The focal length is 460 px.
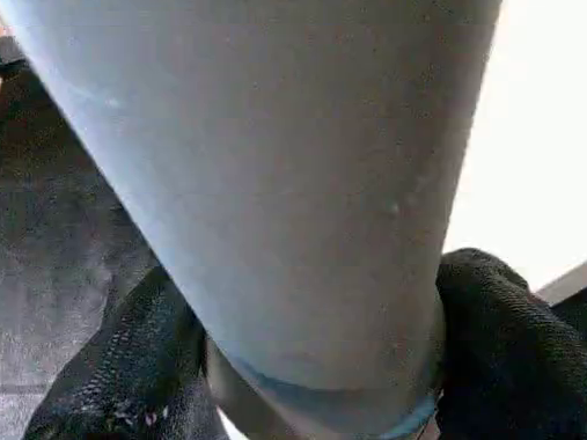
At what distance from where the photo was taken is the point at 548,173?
181mm

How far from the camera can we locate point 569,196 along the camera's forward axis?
0.174 m

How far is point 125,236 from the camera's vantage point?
0.650ft

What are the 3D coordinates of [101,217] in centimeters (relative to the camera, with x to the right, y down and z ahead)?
(-8.7, -0.1, 20.6)

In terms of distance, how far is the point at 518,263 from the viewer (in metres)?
0.161

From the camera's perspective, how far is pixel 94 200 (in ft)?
0.694

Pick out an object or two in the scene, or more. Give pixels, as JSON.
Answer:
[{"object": "leg", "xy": [263, 159]}]

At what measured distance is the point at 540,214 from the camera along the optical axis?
0.171m

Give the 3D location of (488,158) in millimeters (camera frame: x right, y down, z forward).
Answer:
(80, -25, 189)

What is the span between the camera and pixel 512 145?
191mm

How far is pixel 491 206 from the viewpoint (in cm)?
17.6
